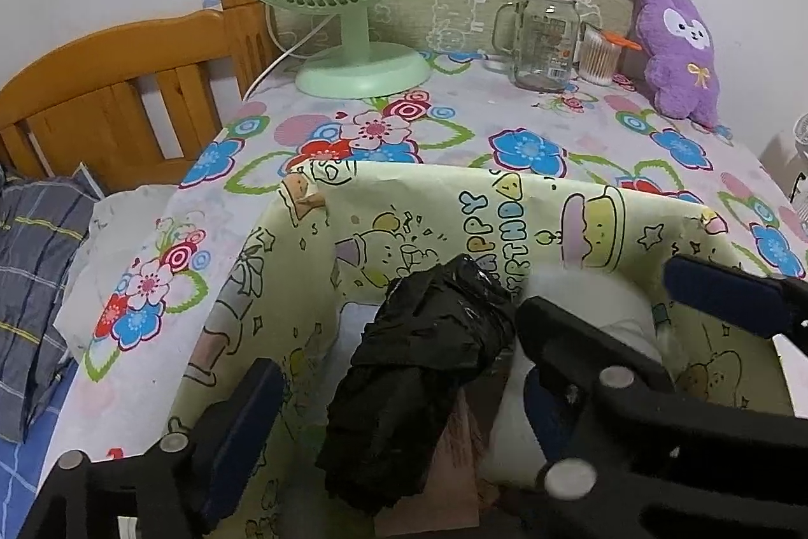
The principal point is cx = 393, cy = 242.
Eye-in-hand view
[request] Give me the signed offset of the purple plush rabbit from the camera along each of the axes x right, y down, z forward, in metres.
[reply] (0.386, -0.255, 0.392)
